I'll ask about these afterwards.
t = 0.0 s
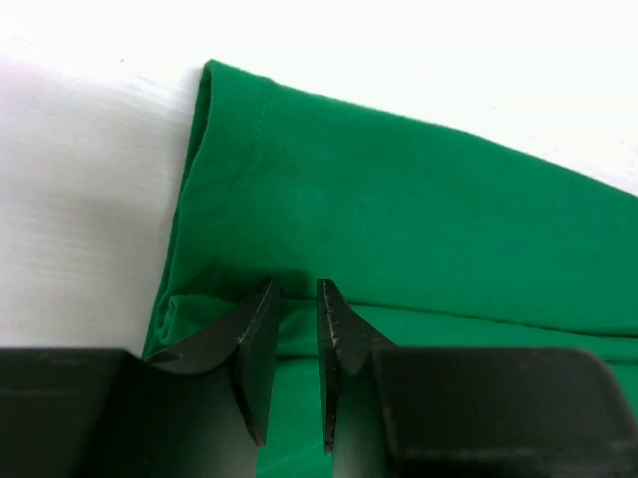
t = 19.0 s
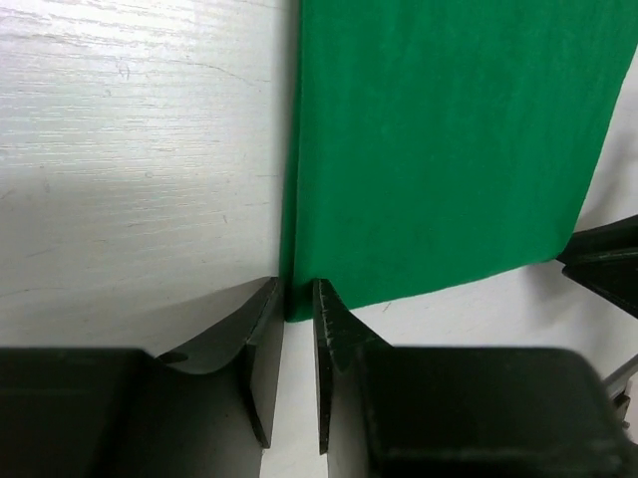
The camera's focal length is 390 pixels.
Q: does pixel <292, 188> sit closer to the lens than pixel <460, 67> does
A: Yes
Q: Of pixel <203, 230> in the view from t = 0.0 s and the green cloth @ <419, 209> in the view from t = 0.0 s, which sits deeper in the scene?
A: It would be the green cloth @ <419, 209> in the view from t = 0.0 s.
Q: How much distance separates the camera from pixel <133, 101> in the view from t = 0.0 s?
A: 12.1 centimeters.
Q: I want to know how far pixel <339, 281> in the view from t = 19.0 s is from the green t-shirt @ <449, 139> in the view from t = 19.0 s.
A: Best guess: 8.1 centimeters.
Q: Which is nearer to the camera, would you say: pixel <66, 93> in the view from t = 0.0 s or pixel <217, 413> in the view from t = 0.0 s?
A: Should be pixel <217, 413> in the view from t = 0.0 s.
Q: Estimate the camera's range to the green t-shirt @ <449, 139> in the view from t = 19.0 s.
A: It's 17.6 centimeters away.
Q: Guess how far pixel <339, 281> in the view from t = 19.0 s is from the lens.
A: Close to 16.3 centimeters.
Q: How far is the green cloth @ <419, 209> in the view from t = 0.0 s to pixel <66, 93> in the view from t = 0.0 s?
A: Straight line: 13.2 centimeters.
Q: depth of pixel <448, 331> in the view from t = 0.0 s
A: About 18.9 centimeters.
